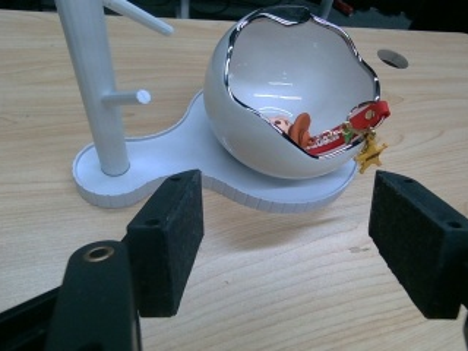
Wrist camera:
Is a rightward sweep from the image centre the one that risks meeting the gold star charm? Yes.
The gold star charm would vanish from the frame earliest under a pan in which direction, right or left? Left.
